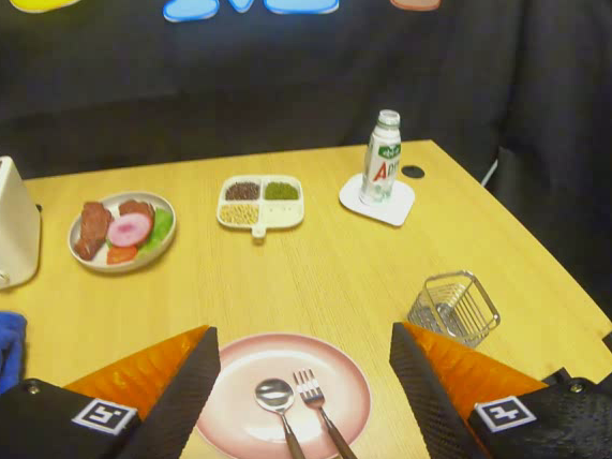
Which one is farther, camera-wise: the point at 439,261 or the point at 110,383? point at 439,261
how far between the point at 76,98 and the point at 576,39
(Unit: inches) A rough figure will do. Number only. 47
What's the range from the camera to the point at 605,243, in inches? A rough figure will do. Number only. 27
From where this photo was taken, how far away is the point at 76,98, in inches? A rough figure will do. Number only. 23
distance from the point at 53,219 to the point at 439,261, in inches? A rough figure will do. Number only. 30
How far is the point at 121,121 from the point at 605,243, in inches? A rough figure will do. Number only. 49
